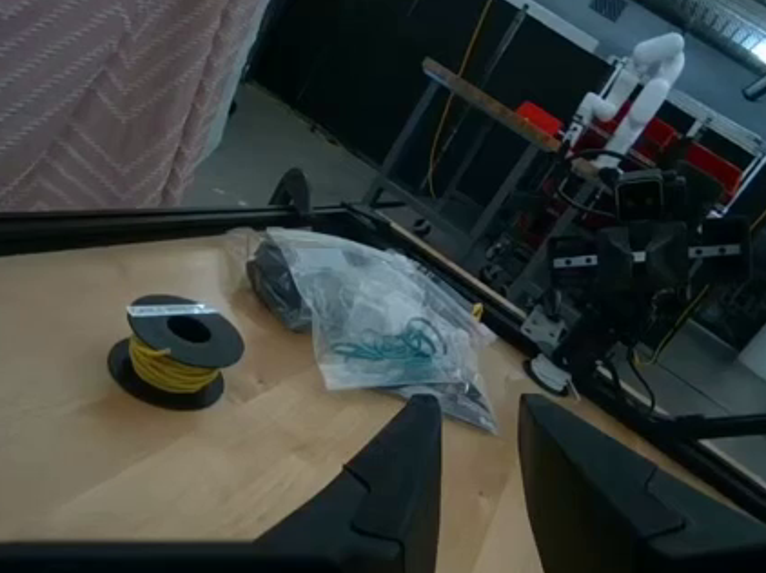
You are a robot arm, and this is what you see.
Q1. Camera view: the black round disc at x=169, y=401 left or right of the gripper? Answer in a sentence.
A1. To grasp the black round disc at x=169, y=401, the jaws have to slide left.

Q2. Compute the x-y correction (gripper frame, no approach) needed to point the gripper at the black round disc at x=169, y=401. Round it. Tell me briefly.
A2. Go 16 cm left and 10 cm down.

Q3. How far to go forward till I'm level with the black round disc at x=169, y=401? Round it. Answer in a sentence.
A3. Depth-wise, along the approach, the black round disc at x=169, y=401 lies in front of the fingers by 19 cm.

